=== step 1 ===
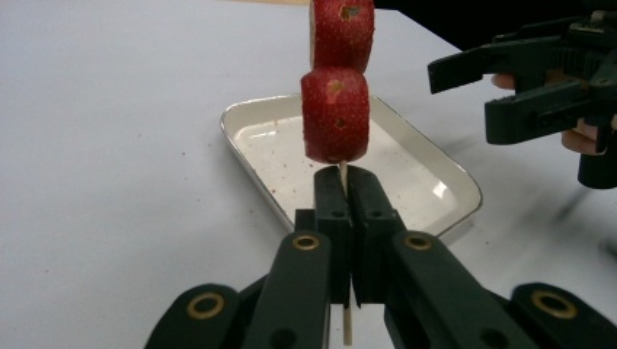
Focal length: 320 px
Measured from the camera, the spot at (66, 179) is seventeen centimetres away.
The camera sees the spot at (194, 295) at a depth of six centimetres.
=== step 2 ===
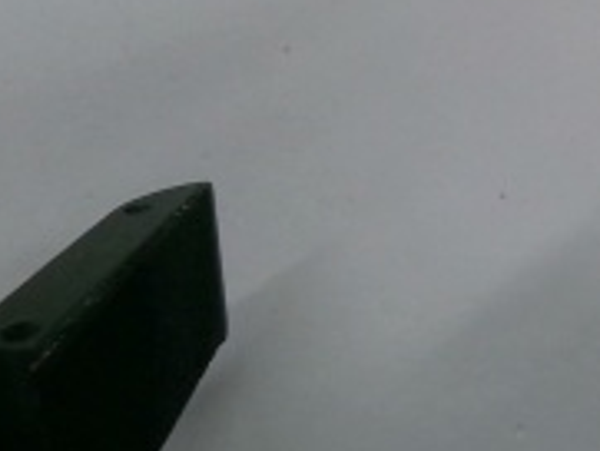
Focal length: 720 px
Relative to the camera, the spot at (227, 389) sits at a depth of eleven centimetres.
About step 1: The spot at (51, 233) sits fifteen centimetres from the camera.
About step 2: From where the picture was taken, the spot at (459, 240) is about twelve centimetres away.
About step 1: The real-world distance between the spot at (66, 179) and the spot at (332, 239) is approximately seventeen centimetres.
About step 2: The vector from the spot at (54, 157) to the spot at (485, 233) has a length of eight centimetres.
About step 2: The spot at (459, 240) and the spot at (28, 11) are nine centimetres apart.
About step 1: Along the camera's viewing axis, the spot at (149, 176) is eighteen centimetres out.
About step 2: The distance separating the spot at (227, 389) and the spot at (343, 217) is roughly three centimetres.
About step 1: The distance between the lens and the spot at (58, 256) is fourteen centimetres.
